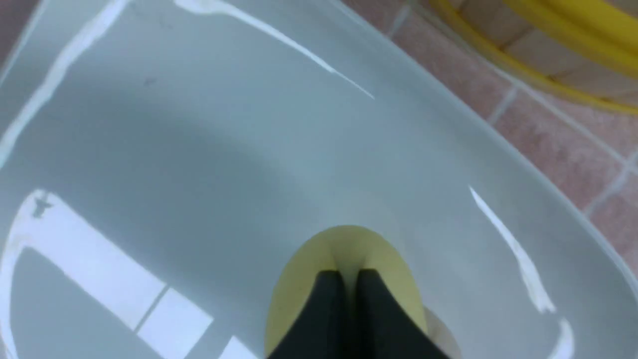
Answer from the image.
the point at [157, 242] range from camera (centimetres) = 20.1
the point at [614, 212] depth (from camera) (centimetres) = 18.0
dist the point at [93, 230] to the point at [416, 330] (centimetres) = 17.1
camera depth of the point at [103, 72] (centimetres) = 19.3
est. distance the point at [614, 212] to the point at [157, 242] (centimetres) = 19.1
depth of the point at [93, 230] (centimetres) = 20.5
